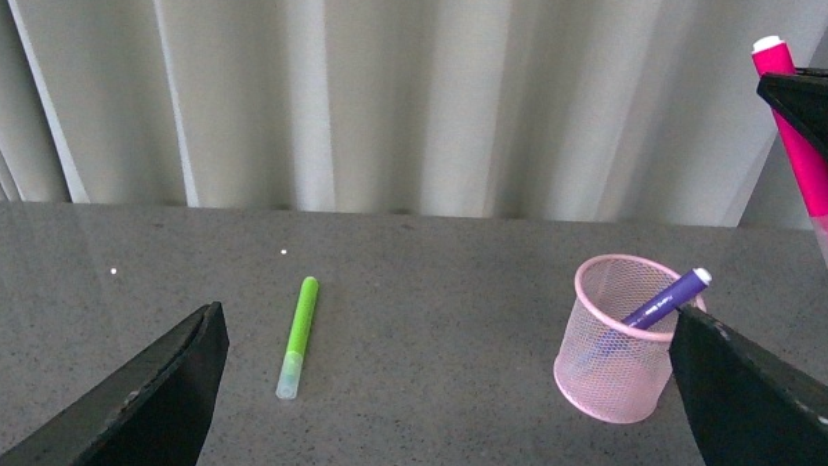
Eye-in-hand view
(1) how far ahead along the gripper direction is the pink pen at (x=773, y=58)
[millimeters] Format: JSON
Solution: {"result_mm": 187}
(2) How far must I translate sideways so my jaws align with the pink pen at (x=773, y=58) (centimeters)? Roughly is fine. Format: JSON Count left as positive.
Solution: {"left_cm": -17}
